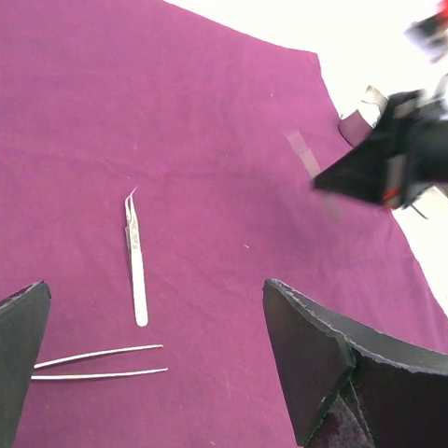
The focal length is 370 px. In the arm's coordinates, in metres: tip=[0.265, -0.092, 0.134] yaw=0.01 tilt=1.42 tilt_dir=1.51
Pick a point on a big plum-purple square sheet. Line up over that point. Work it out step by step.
Big plum-purple square sheet: pixel (24, 112)
Spot straight below the gripper: (81, 352)
Error right in the picture ≈ -0.077 m
Error up in the picture ≈ 0.193 m
Picture right, in the arm's axes = (cos(yaw), sin(yaw)) = (cos(0.01), sin(0.01)) = (1.000, 0.010)
Picture up, in the arm's axes = (-sin(yaw), cos(yaw)) = (-0.010, 1.000)
Move = error right × picture right + error up × picture up = -0.077 × (1.000, 0.010) + 0.193 × (-0.010, 1.000) = (-0.079, 0.192) m
New position = tip + move = (0.265, -0.092) + (-0.079, 0.192) = (0.186, 0.100) m
Length of the move = √((-0.079)² + 0.192²) = 0.208 m
Already lined up (within 0.02 m)? 0.208 ≥ 0.02, so no
